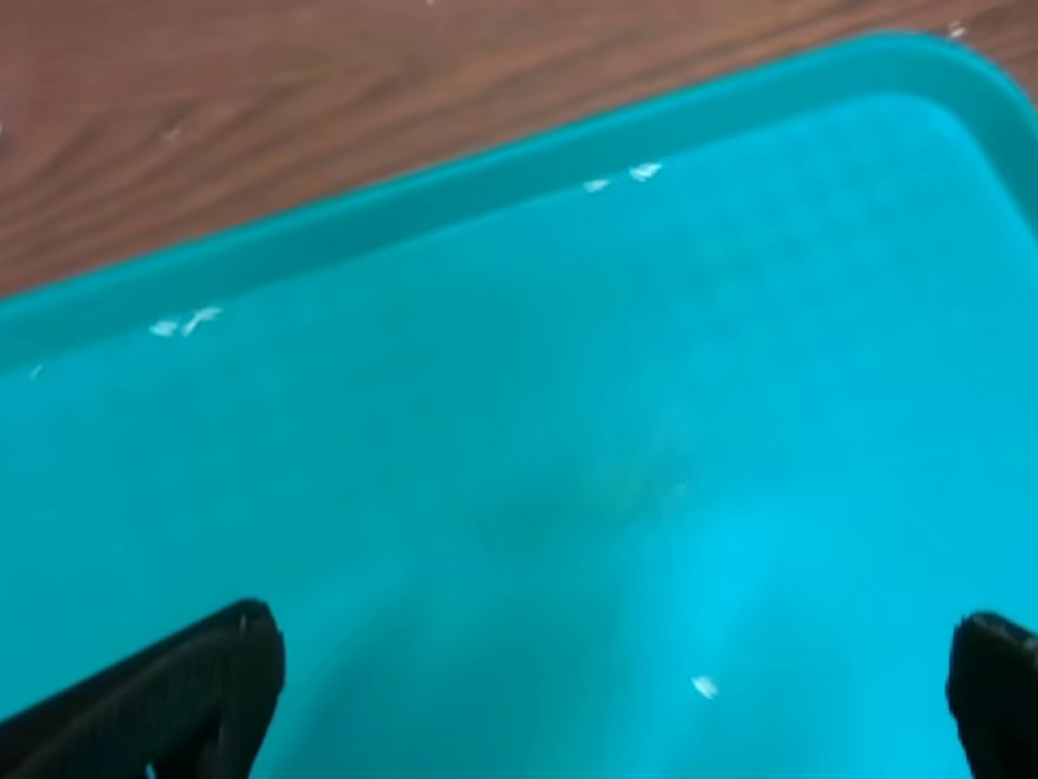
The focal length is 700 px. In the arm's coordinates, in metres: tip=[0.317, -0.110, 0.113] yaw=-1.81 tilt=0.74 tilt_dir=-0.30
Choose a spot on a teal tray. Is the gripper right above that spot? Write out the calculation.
Teal tray: pixel (639, 412)
Spot straight below the gripper: (591, 617)
Offset right in the image ≈ 0.014 m
Offset up in the image ≈ 0.062 m
Image right, in the arm's axes = (cos(yaw), sin(yaw)) = (cos(-1.81), sin(-1.81)) = (-0.237, -0.972)
Image up, in the arm's axes = (-sin(yaw), cos(yaw)) = (0.972, -0.237)
Move = offset right · image right + offset up · image up = 0.014 · (-0.237, -0.972) + 0.062 · (0.972, -0.237) = (0.057, -0.028) m
Goal = tip + move = (0.317, -0.110) + (0.057, -0.028) = (0.374, -0.138) m
Length of the move = √(0.057² + (-0.028)²) = 0.064 m
Lined up (within 0.02 m)? 0.064 ≥ 0.02, so no
